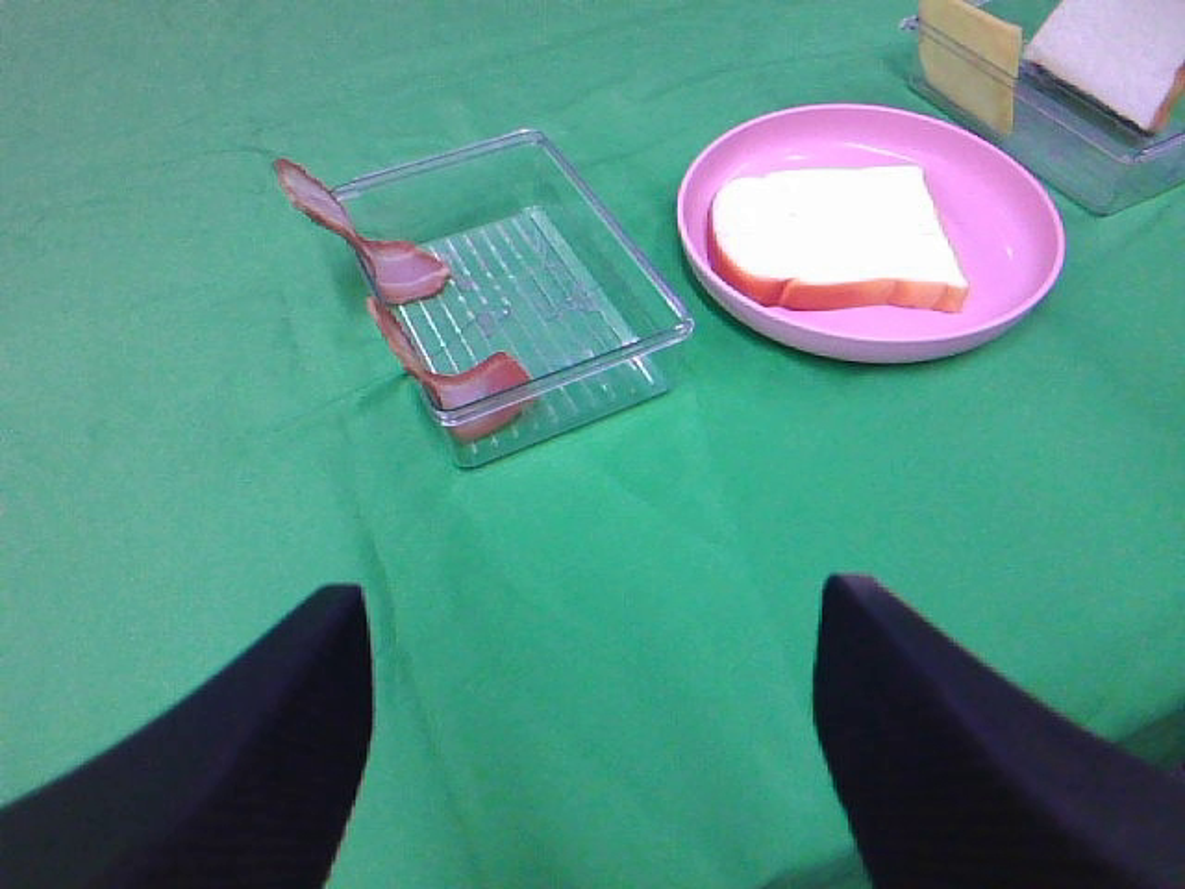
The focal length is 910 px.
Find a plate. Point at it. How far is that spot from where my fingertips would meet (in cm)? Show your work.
Where the fingertips would meet: pixel (588, 644), depth ≈ 12.1 cm
Plate: pixel (1002, 221), depth ≈ 53.7 cm
Ahead = object depth − fingertip depth = 53.7 − 12.1 = 41.6 cm
Right of the fingertips ≈ 24.1 cm
Down from the fingertips ≈ -13.8 cm
Total distance = √(ahead² + right² + down²) = √(41.6² + 24.1² + (-13.8)²) = 50.0 cm
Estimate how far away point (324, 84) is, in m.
0.677
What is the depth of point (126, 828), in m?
0.066
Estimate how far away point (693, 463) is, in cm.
44.3
